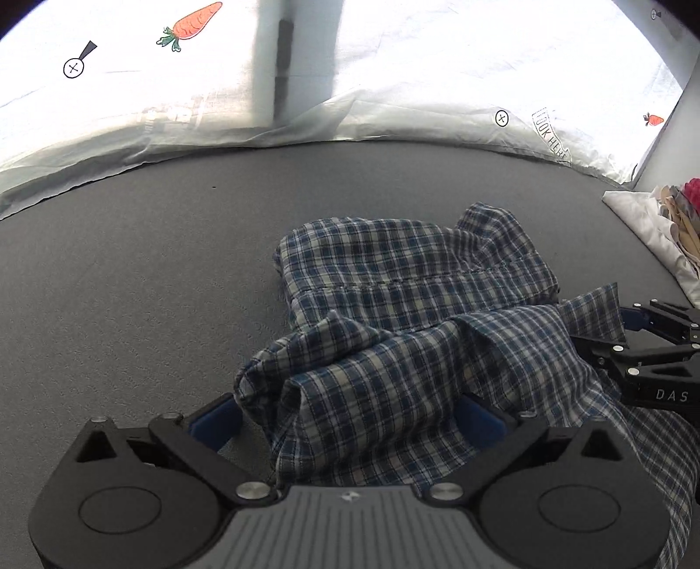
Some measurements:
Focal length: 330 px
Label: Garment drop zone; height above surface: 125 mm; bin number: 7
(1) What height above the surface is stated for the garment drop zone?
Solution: The stated height above the surface is 125 mm.
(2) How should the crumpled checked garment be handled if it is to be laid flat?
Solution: Grasp it gently by its edges and spread it out slowly, so that the fabric is not pulled or snagged.
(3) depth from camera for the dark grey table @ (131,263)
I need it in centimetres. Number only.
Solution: 19.7
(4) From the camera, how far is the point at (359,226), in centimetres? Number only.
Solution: 18.1
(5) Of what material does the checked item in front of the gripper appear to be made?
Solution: Woven fabric
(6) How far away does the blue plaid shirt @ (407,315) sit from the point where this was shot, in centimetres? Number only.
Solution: 16.1
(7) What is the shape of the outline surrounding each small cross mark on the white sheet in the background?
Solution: Circular
